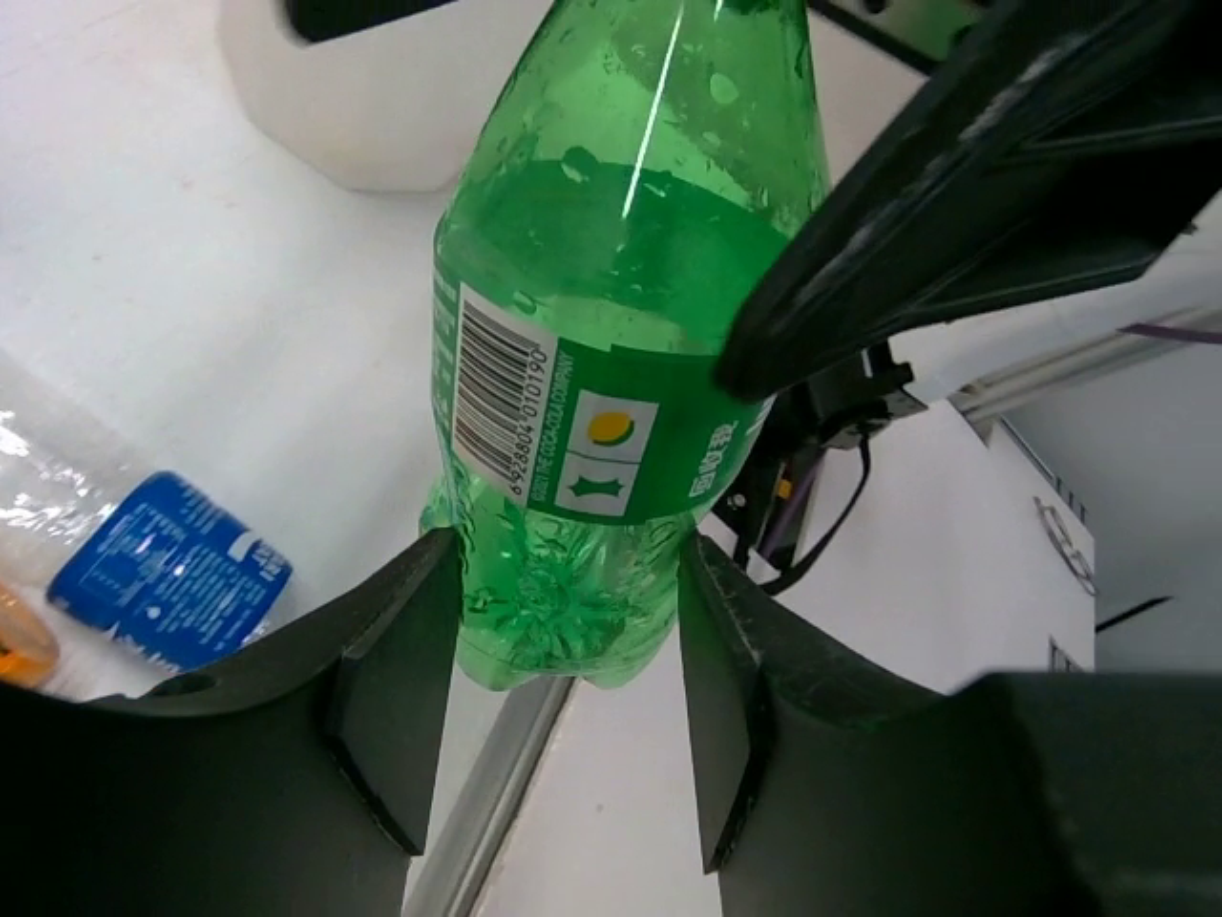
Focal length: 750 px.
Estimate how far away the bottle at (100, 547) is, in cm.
26.7
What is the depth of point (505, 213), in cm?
10.8
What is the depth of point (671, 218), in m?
0.105
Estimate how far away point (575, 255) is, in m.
0.105
